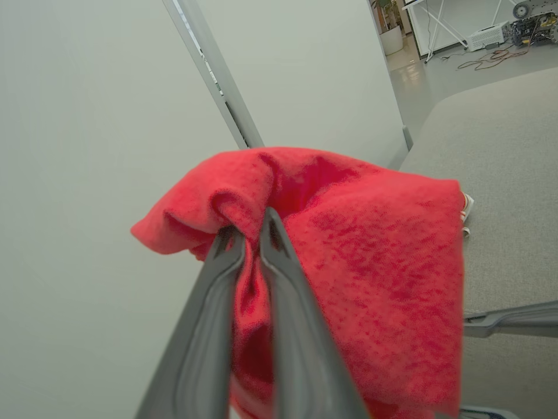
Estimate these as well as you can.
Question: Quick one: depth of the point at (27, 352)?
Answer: Approx. 14.7 inches

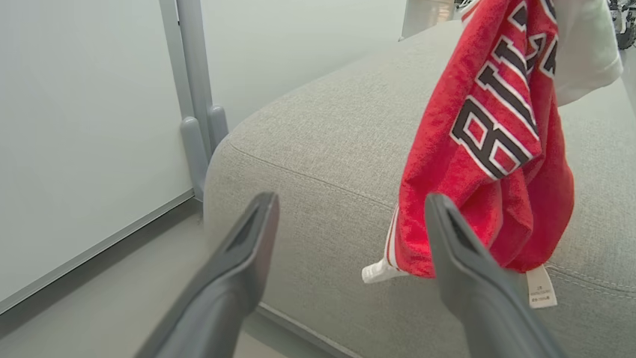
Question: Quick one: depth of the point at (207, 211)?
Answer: Approx. 20.0 inches

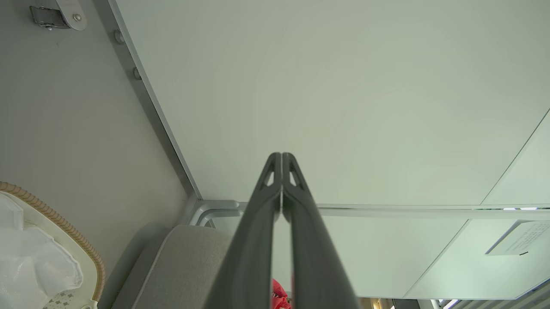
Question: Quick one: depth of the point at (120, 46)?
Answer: Approx. 23.1 inches

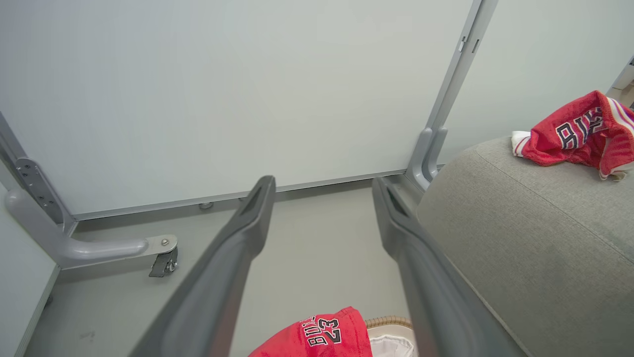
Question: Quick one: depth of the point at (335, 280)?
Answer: Approx. 22.2 inches

